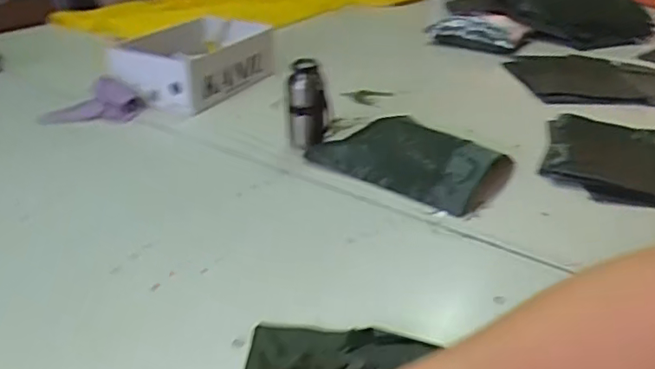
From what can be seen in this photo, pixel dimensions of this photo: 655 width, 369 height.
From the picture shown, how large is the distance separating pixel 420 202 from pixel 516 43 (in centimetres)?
90.6

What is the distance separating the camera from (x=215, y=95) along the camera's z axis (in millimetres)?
1203

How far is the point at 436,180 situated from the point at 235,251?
34.0 centimetres

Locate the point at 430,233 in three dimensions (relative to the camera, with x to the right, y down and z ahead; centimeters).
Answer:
(15.1, 7.2, 80.5)

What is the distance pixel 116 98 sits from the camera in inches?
48.80

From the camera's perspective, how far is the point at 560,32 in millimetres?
1822

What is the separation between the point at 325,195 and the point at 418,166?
0.539ft

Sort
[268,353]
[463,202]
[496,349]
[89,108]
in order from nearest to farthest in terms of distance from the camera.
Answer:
[496,349]
[268,353]
[463,202]
[89,108]

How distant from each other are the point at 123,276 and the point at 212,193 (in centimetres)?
21.2

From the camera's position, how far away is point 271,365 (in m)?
0.606

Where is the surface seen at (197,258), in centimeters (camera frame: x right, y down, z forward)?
(-17.7, 10.1, 75.1)

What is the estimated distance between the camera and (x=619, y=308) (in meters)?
0.280

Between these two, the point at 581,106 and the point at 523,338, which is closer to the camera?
the point at 523,338

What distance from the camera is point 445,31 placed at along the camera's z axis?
164.4 cm

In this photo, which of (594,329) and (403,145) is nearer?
(594,329)

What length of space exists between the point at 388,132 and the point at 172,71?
496mm

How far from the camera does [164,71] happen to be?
1185mm

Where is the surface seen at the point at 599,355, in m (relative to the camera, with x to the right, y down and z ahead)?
(0.138, 0.087, 0.279)

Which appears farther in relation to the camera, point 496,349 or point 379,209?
point 379,209

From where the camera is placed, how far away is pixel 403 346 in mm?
600

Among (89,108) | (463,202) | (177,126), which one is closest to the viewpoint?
(463,202)

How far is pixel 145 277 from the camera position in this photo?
717 millimetres

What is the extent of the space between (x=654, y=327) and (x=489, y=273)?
449mm
